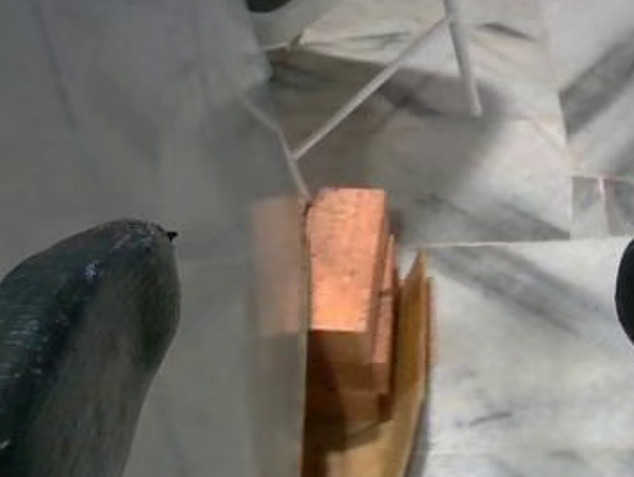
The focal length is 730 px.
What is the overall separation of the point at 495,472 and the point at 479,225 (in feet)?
1.22

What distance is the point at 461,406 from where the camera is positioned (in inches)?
34.64

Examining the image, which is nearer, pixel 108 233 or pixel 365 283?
pixel 108 233

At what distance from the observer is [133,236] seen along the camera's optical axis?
0.10 metres

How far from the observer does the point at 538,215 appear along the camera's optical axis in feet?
3.48

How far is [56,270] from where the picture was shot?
0.08 metres

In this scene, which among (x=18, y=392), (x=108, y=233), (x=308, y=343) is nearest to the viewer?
(x=18, y=392)

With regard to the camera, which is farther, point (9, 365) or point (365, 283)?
point (365, 283)

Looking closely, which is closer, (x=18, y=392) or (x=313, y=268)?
(x=18, y=392)

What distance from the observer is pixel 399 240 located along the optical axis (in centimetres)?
106.6

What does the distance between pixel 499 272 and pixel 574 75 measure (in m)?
0.47

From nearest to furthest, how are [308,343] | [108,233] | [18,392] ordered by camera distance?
1. [18,392]
2. [108,233]
3. [308,343]

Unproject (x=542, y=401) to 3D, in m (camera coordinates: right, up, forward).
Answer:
(0.269, -0.195, 0.869)

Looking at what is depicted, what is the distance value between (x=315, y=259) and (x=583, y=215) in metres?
0.46

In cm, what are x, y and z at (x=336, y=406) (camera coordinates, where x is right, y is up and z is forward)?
(2.3, -19.5, 85.8)

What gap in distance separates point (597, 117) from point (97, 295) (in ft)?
4.03

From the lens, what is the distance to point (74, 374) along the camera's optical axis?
0.234 ft

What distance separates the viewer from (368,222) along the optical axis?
833 mm

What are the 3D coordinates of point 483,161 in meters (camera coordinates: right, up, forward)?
(0.265, 0.122, 1.155)

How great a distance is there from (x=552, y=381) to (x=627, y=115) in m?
0.53

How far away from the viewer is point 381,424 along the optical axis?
0.86m

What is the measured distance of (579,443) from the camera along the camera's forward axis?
2.717ft
